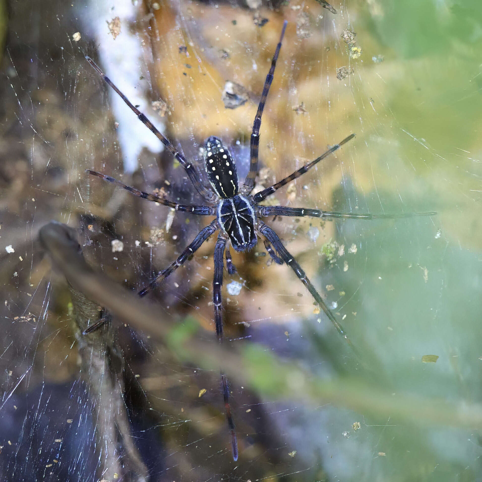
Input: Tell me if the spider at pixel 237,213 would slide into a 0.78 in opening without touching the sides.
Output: No.
